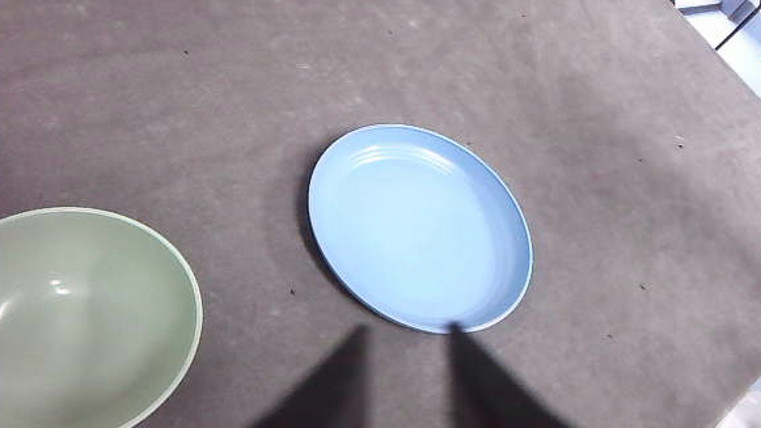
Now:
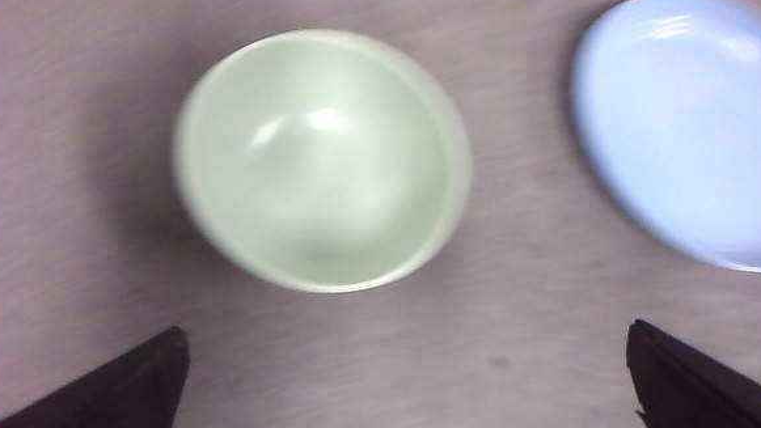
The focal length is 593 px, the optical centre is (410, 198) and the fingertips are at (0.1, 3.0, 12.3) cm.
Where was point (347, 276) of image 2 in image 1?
out of view
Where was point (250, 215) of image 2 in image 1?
out of view
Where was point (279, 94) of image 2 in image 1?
[8, 277]
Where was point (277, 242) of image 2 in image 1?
[25, 419]
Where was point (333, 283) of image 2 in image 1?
out of view
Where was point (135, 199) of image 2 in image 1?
out of view
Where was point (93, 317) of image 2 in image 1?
out of view
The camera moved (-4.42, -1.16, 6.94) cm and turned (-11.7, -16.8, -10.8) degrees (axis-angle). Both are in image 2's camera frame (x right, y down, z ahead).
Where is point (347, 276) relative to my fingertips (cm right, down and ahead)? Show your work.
Same point in image 1: out of view, so can't triangulate
Depth ~ 29.0 cm
Right of the camera = (x - centre x) * depth / focal length = (347 - 410) * 29.0 / 593 = -3.1 cm
Down from the camera = (y - centre y) * depth / focal length = (276 - 198) * 29.0 / 593 = 3.8 cm
Offset = (right, down, depth) - fingertips = (-3.1, 3.8, 29.0) - (0.1, 3.0, 12.3) = (-3.2, 0.8, 16.7) cm
Between the fingers? no
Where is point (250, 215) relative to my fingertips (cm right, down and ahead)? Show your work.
Same point in image 1: out of view, so can't triangulate
Depth ~ 32.2 cm
Right of the camera = (x - centre x) * depth / focal length = (250 - 410) * 32.2 / 593 = -8.7 cm
Down from the camera = (y - centre y) * depth / focal length = (215 - 198) * 32.2 / 593 = 0.9 cm
Offset = (right, down, depth) - fingertips = (-8.7, 0.9, 32.2) - (0.1, 3.0, 12.3) = (-8.8, -2.1, 19.9) cm
Between the fingers? no
